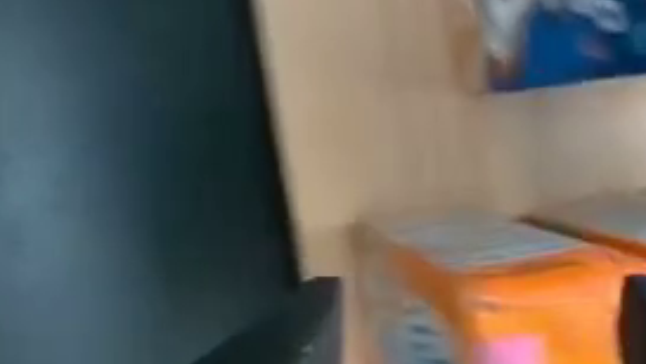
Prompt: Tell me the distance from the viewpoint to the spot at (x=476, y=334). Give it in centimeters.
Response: Roughly 14 cm.

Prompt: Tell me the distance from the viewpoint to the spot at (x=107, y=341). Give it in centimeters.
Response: Roughly 30 cm.

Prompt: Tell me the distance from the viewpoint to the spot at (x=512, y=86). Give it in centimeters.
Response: Roughly 22 cm.

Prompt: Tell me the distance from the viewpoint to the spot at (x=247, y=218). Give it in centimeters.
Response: Roughly 30 cm.

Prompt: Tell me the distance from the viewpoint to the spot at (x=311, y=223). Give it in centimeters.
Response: Roughly 26 cm.

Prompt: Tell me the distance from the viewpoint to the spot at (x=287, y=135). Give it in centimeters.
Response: Roughly 26 cm.

